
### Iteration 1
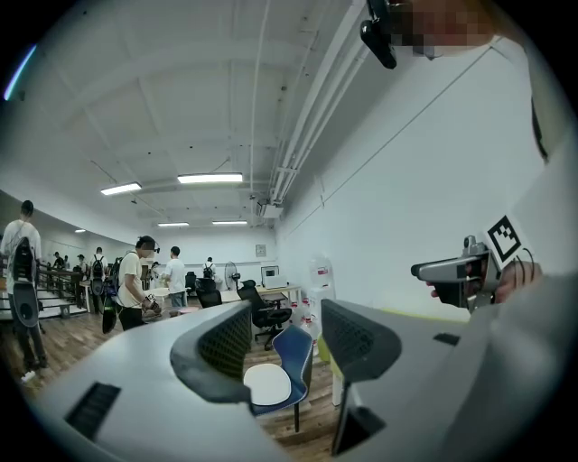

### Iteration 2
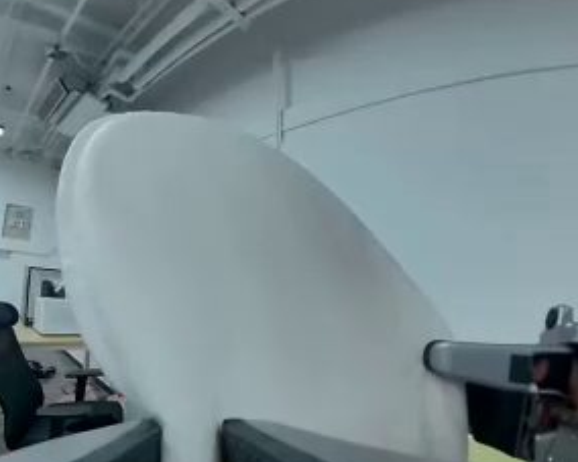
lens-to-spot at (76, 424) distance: 1.1 m
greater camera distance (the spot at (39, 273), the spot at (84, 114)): the spot at (84, 114)
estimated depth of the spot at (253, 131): 2.0 m
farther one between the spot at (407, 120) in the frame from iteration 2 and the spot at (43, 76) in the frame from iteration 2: the spot at (43, 76) in the frame from iteration 2
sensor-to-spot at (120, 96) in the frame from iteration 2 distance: 2.4 m
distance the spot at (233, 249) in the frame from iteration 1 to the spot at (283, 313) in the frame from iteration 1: 4.4 m
